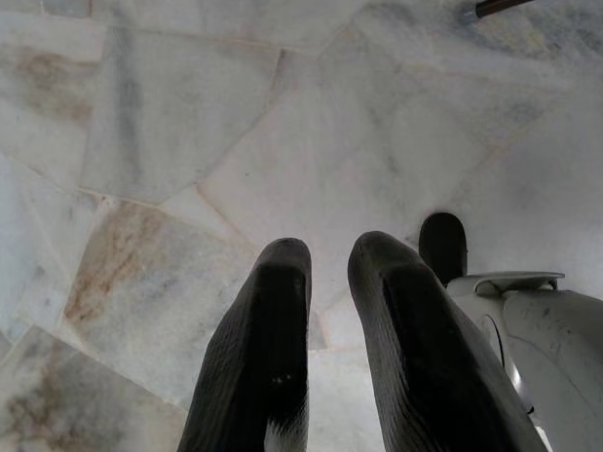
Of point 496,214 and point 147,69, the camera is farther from point 147,69.
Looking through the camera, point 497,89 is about 62.5 centimeters away.
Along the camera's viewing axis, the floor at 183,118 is 71.4 centimeters out.
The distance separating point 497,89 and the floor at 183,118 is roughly 53.0 centimeters.
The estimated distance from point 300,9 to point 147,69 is 29.8 centimeters.
